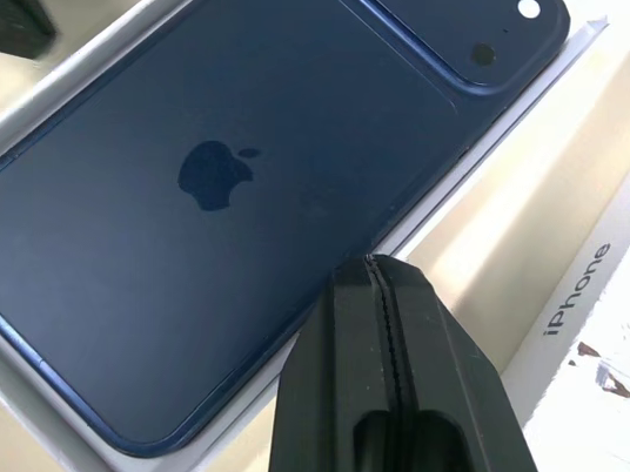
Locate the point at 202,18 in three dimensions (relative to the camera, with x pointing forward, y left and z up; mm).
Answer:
(113, 27, 53)

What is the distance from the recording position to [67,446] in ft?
0.295

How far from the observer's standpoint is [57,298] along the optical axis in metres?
0.094

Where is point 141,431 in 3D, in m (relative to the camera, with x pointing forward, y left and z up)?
(0.089, 0.033, -0.038)

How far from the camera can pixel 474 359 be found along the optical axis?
6.6 cm

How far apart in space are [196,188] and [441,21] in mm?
73

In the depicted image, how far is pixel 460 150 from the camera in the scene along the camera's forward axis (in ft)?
0.366

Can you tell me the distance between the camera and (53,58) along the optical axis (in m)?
0.129

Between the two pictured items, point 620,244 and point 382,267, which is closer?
point 382,267

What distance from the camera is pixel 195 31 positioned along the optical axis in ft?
0.367

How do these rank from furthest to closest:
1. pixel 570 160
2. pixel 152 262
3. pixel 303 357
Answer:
1. pixel 570 160
2. pixel 152 262
3. pixel 303 357

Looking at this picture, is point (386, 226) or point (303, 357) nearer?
point (303, 357)

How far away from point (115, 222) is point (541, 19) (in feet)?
0.375

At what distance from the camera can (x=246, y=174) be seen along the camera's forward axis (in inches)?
4.08

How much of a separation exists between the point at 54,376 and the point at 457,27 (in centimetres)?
12.0

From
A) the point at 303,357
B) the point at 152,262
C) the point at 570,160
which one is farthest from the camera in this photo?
the point at 570,160

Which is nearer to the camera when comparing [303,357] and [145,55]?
[303,357]

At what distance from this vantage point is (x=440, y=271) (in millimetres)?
121

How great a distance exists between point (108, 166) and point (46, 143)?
0.015m

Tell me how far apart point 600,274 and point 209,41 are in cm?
11.5

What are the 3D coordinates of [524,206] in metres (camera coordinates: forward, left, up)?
(0.126, -0.058, 0.008)

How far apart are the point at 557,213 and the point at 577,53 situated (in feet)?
0.145

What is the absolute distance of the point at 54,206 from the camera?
9.9cm
